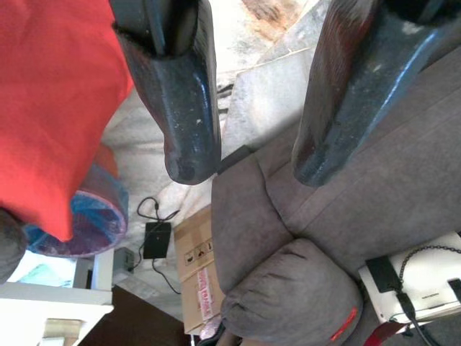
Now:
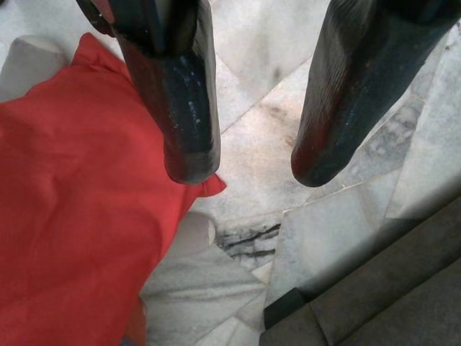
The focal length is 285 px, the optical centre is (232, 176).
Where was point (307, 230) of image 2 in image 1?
[256, 91]
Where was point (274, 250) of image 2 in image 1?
[227, 109]
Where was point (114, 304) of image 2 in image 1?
[91, 111]
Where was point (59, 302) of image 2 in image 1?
[48, 93]
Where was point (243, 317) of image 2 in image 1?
hidden
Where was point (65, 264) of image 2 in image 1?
[47, 68]
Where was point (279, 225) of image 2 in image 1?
[232, 85]
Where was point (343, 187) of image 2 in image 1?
[290, 52]
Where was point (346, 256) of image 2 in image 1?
[288, 119]
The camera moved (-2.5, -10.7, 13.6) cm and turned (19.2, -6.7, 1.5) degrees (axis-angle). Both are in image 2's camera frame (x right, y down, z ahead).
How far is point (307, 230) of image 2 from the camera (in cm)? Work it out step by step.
Match in image 1: (256, 91)
Lens distortion: small
With the camera's turn undone = (256, 91) rotated by (-19.2, 6.7, -1.5) degrees = (288, 187)
Shift in y = 187 − 230 = -43 px
Pixels from centre = 187 − 176 = 11 px
Depth = (focal length × move down − pixels from centre × move ahead) / shift = (285 × (-10.7) − 11 × 13.6) / (-43) = (-3049.5 − 149.6) / (-43) = -3199.1 / (-43) = 74.4 cm
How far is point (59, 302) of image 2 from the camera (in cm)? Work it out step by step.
Match in image 1: (48, 93)
Lens distortion: small
With the camera's turn undone = (48, 93) rotated by (-19.2, 6.7, -1.5) degrees = (97, 197)
Shift in y = 197 − 302 = -105 px
Pixels from centre = 197 − 176 = 21 px
Depth = (focal length × move down − pixels from centre × move ahead) / shift = (285 × (-10.7) − 21 × 13.6) / (-105) = (-3049.5 − 285.6) / (-105) = -3335.1 / (-105) = 31.8 cm
